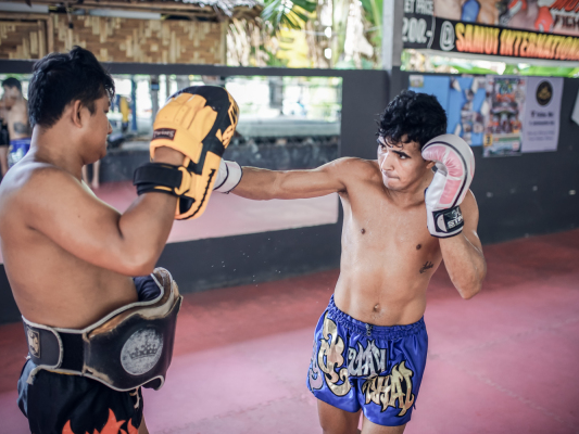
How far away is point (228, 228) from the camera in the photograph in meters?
6.13

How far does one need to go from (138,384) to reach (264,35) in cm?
941

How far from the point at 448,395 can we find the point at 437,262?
1.30m

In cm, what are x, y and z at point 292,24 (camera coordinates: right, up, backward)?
(5, 272, -734)

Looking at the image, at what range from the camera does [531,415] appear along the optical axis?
110 inches

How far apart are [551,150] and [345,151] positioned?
3.17 metres

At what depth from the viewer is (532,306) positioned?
4.35m

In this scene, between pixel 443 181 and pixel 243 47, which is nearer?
pixel 443 181

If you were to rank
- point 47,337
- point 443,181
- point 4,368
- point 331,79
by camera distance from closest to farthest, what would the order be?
point 47,337, point 443,181, point 4,368, point 331,79

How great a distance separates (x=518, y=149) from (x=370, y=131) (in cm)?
224

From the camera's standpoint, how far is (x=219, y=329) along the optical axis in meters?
3.81

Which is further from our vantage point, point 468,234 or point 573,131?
point 573,131

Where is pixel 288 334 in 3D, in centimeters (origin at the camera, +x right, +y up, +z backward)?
(-1, -84, -373)

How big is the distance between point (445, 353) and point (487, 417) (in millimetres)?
757

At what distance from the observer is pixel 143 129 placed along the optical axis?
9.58m

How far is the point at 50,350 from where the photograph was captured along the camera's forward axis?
1.40 meters

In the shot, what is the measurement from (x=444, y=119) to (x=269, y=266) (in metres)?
3.10

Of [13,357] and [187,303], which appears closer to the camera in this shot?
[13,357]

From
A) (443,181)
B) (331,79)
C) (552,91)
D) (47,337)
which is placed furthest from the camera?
(331,79)

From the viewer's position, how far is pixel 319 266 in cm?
511

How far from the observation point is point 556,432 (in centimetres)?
266

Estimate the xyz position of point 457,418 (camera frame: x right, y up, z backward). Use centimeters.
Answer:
(90, -108, -277)

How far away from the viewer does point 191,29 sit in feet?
30.3
